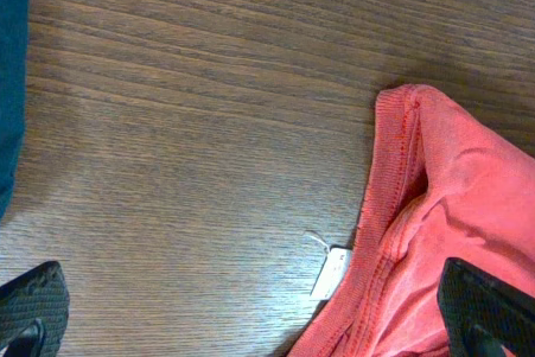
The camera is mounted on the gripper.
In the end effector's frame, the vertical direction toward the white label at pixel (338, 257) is down.
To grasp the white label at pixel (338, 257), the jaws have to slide right.
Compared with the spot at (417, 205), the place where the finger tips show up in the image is lower.
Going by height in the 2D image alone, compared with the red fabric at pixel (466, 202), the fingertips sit lower.
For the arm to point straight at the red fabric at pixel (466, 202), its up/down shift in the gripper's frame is 3.9 centimetres down.
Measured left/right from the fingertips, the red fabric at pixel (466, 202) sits 10.7 centimetres right.
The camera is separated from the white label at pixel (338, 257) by 20.0 centimetres.
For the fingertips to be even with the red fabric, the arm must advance 9.1 centimetres.
